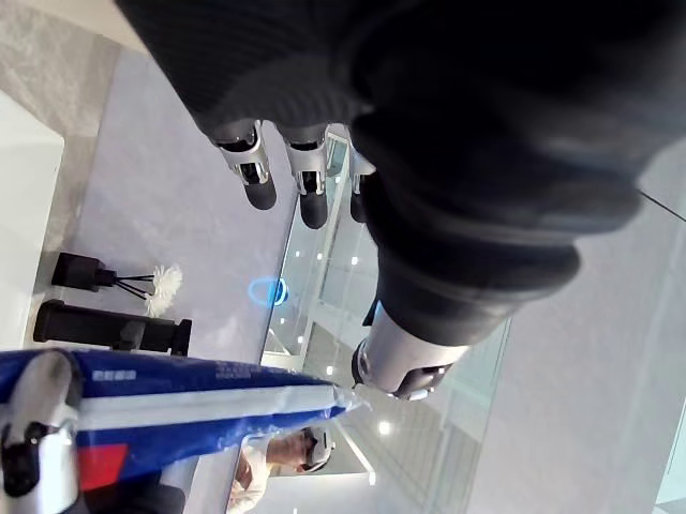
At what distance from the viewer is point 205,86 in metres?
0.080

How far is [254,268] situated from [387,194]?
0.538 meters

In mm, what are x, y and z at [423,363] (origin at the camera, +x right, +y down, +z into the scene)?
(27, 36, 123)

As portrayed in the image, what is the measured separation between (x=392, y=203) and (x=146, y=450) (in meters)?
0.115

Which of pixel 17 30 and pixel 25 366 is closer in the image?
pixel 25 366

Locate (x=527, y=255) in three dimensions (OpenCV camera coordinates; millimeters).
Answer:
(40, -3, 73)

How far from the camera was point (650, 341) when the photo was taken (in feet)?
3.040

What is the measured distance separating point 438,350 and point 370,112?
0.080 metres

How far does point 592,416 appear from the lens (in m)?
0.924

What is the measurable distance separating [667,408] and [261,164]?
1.297m

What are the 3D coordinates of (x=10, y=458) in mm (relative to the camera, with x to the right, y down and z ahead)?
(-94, 53, 88)

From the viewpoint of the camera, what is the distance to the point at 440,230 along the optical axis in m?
0.074

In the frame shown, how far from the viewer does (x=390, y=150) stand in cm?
6.9

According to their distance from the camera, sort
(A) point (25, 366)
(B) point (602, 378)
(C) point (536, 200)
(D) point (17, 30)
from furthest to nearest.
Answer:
(B) point (602, 378) > (D) point (17, 30) > (A) point (25, 366) > (C) point (536, 200)

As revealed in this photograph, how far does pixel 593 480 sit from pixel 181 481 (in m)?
1.206

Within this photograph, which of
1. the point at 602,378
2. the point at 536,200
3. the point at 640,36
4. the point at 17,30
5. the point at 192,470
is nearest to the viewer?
the point at 640,36

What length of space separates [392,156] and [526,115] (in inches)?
1.02

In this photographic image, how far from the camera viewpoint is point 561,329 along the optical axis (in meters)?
0.937

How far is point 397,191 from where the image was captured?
0.074m

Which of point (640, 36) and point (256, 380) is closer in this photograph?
point (640, 36)

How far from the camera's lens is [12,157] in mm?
304

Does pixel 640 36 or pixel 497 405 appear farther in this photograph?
pixel 497 405

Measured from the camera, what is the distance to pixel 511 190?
0.061m
